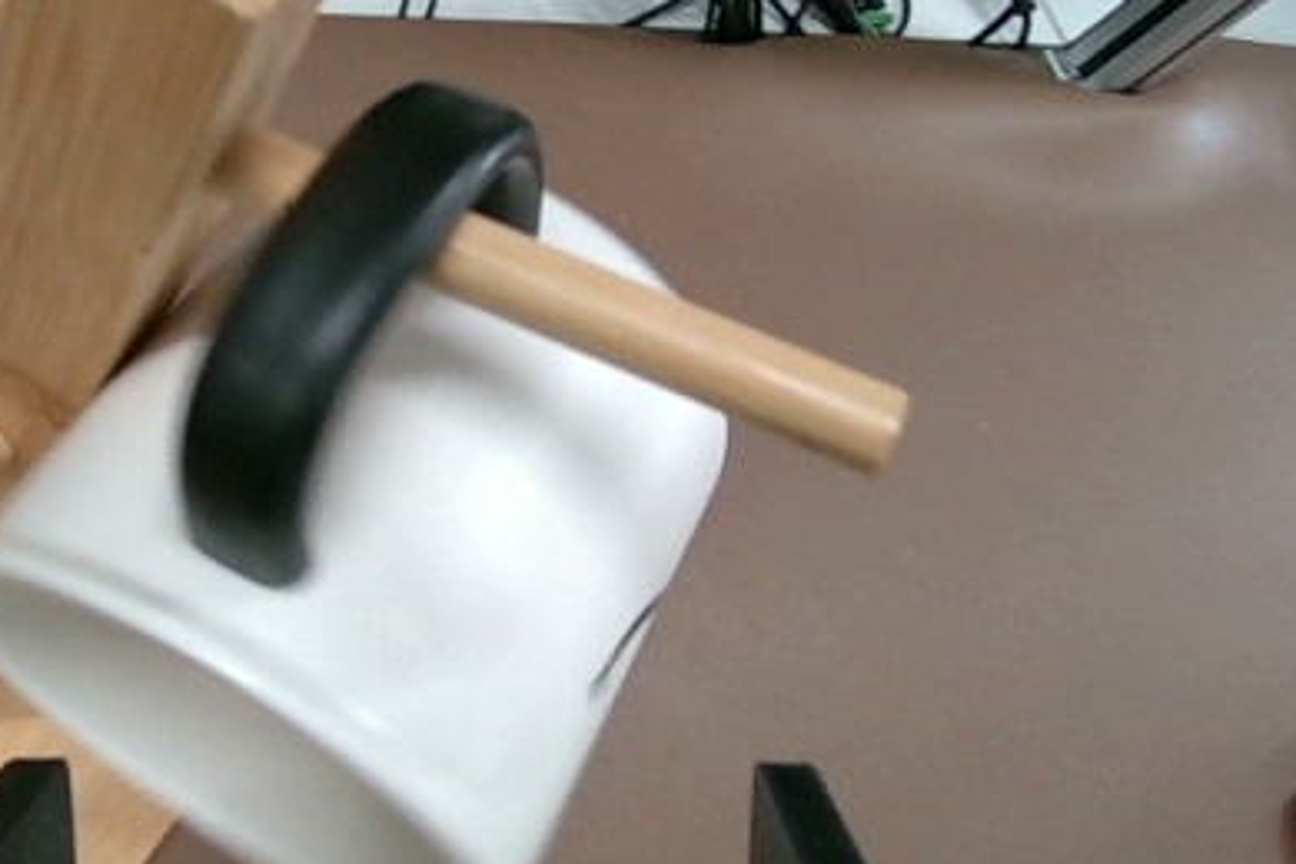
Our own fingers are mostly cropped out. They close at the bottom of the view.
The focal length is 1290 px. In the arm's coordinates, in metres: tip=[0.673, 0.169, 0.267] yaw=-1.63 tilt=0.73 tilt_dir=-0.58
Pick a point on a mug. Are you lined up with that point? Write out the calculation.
Mug: at (363, 613)
Spot straight below the gripper: (411, 843)
Offset right in the image ≈ -0.015 m
Offset up in the image ≈ 0.021 m
Image right, in the arm's axes = (cos(yaw), sin(yaw)) = (cos(-1.63), sin(-1.63)) = (-0.059, -0.998)
Image up, in the arm's axes = (-sin(yaw), cos(yaw)) = (0.998, -0.059)
Move = offset right * image right + offset up * image up = -0.015 * (-0.059, -0.998) + 0.021 * (0.998, -0.059) = (0.022, 0.014) m
Target = tip + move = (0.673, 0.169) + (0.022, 0.014) = (0.695, 0.183) m
Distance to move = sqrt(0.022^2 + 0.014^2) = 0.026 m
Lined up (within 0.02 m)? 0.026 >= 0.02, so no
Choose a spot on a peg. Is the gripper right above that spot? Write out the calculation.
Peg: at (699, 350)
Spot straight below the gripper: (411, 843)
Offset right in the image ≈ 0.009 m
Offset up in the image ≈ 0.041 m
Image right, in the arm's axes = (cos(yaw), sin(yaw)) = (cos(-1.63), sin(-1.63)) = (-0.059, -0.998)
Image up, in the arm's axes = (-sin(yaw), cos(yaw)) = (0.998, -0.059)
Move = offset right * image right + offset up * image up = 0.009 * (-0.059, -0.998) + 0.041 * (0.998, -0.059) = (0.040, -0.011) m
Target = tip + move = (0.673, 0.169) + (0.040, -0.011) = (0.713, 0.158) m
Distance to move = sqrt(0.040^2 + (-0.011)^2) = 0.041 m
Lined up (within 0.02 m)? 0.041 >= 0.02, so no
